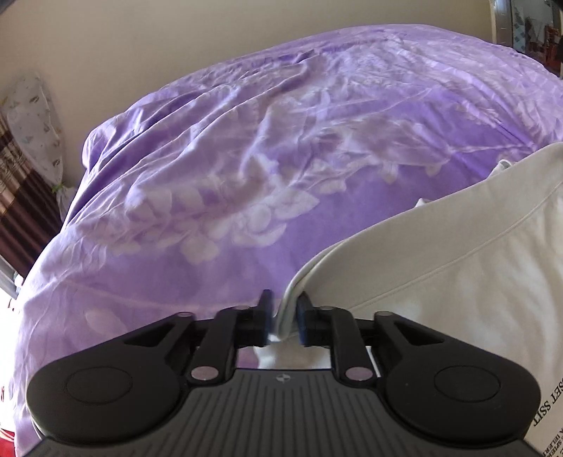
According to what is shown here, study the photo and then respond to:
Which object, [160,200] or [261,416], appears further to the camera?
[160,200]

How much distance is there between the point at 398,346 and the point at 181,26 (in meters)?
1.72

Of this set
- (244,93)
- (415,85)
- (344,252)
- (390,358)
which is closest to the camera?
(390,358)

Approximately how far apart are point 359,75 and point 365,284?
46.9 centimetres

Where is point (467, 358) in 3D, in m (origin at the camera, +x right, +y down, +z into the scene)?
(0.054, 0.036, 0.056)

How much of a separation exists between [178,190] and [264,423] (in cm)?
25.5

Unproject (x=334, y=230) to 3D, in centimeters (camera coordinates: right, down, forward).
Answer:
(4.2, -0.4, 21.0)

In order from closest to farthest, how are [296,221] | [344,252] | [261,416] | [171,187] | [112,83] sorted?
[261,416] → [344,252] → [296,221] → [171,187] → [112,83]

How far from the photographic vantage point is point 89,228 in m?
0.23

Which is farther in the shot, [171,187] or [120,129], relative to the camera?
[120,129]

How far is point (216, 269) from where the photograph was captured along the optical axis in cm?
21.6

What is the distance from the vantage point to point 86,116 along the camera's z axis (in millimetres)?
1159

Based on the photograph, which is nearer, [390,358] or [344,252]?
[390,358]

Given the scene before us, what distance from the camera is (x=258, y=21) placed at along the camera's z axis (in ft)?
3.97

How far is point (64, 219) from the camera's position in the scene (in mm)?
1200

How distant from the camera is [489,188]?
175 mm

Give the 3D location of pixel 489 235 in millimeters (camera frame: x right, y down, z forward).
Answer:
(170, 0, 168)

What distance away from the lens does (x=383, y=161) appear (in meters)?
0.25

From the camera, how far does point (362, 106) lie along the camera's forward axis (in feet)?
1.12

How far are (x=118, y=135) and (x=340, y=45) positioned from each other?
695 millimetres

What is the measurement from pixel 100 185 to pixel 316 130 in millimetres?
346

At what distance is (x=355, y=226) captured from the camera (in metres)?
0.21

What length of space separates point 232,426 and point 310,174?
0.24 m
